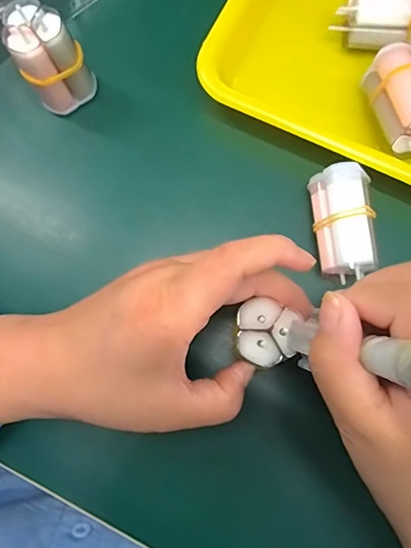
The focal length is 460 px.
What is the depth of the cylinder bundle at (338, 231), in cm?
28.8
